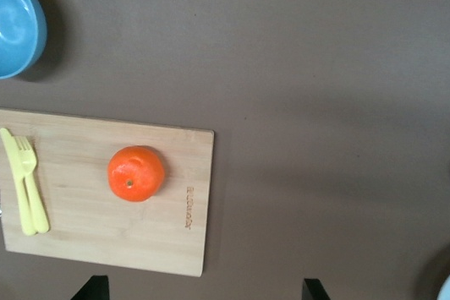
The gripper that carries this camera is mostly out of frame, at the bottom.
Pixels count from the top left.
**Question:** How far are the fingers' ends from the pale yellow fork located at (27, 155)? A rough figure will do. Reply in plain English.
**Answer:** Measured from the fingertips, the pale yellow fork is 43 centimeters away.

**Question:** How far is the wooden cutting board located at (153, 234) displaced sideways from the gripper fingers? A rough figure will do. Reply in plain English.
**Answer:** To line the gripper up with the wooden cutting board, it needs to move 10 centimeters to the left.

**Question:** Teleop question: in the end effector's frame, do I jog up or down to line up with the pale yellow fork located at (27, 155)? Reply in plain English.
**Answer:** In the gripper's frame, pointing straight at the pale yellow fork located at (27, 155) requires the gripper to move up.

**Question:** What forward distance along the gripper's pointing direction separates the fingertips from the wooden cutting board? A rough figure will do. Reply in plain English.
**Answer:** Counting only the direction the gripper points, the wooden cutting board is ahead of the jaw tips by 34 centimeters.

